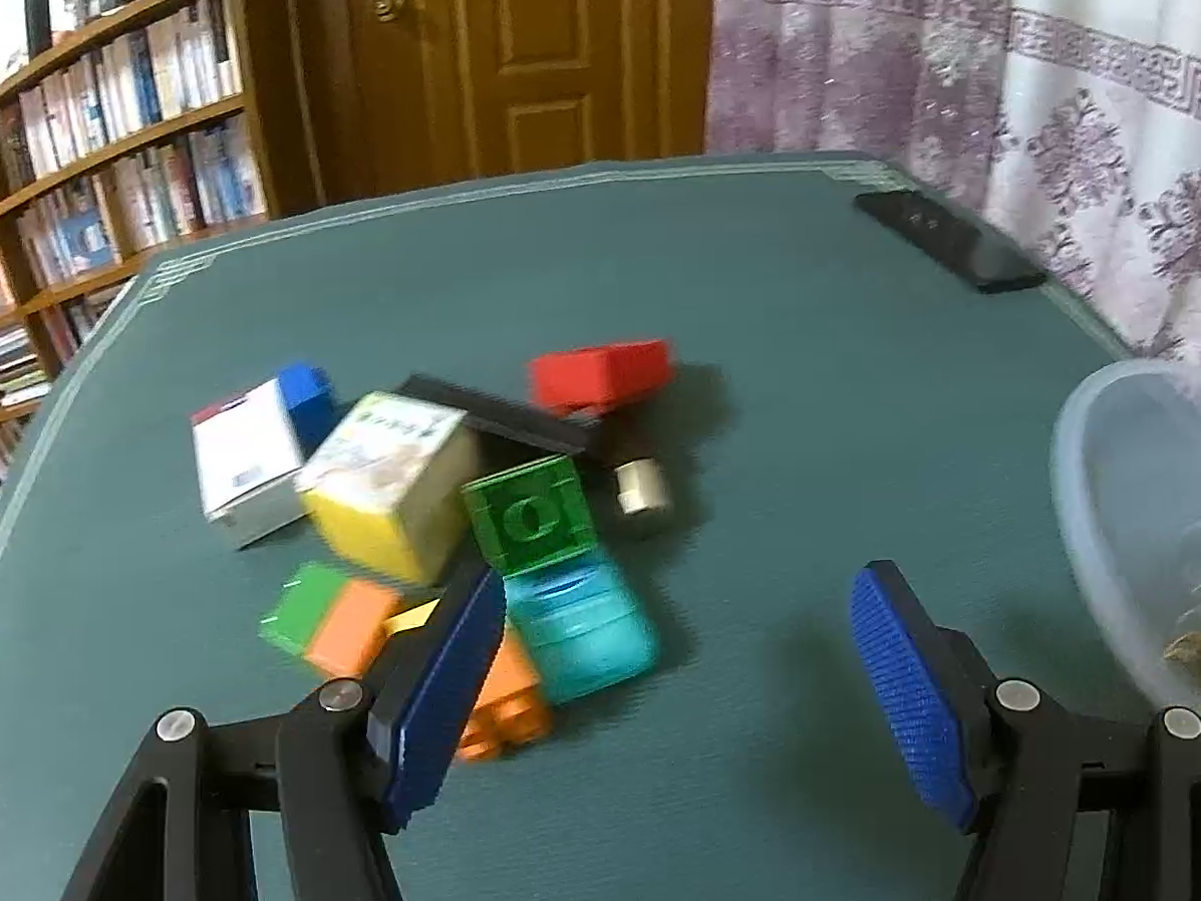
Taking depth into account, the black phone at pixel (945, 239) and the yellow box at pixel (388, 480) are 42cm apart.
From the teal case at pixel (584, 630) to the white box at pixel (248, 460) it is 16cm.
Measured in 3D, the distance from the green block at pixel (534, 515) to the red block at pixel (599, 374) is 6cm.
